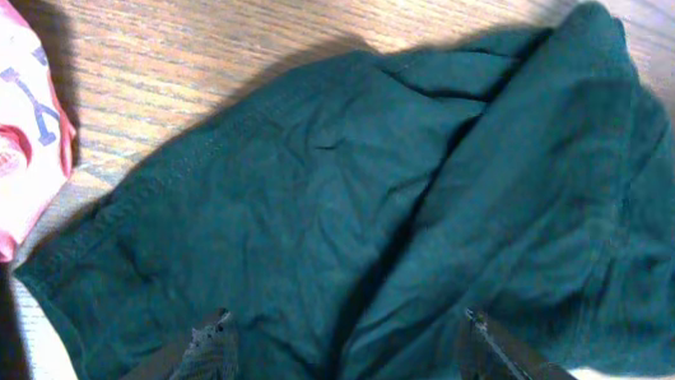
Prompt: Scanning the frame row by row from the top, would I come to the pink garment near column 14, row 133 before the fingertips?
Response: Yes.

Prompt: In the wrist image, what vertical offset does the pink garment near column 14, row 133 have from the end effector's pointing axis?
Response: Measured in the wrist cam image, the pink garment near column 14, row 133's vertical distance from the end effector's aim line is 0.3 cm up.

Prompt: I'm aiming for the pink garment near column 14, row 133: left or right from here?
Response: Relative to my fingers, the pink garment near column 14, row 133 is on my left.

